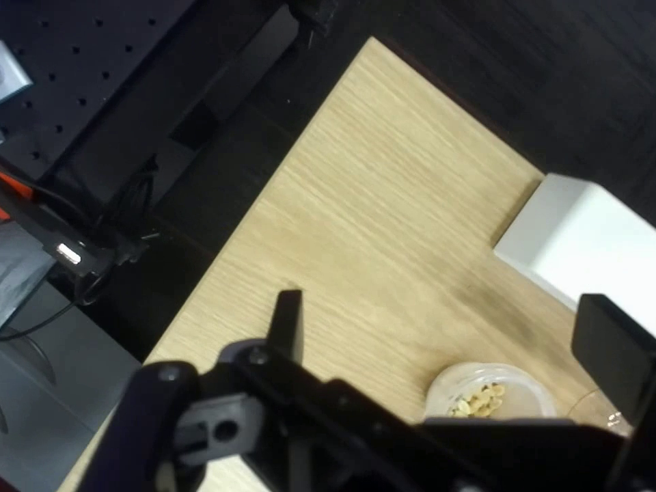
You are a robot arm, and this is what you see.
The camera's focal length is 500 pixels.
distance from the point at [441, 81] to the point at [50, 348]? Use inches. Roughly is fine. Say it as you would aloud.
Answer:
Thirty-six inches
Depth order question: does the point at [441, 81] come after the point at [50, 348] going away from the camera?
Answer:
Yes
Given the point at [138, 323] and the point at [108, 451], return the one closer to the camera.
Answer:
The point at [108, 451]
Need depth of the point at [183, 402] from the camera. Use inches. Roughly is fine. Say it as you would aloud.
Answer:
Four inches
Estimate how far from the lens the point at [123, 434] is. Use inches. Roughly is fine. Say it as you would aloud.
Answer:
Four inches
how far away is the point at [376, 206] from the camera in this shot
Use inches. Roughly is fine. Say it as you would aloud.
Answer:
Fifteen inches
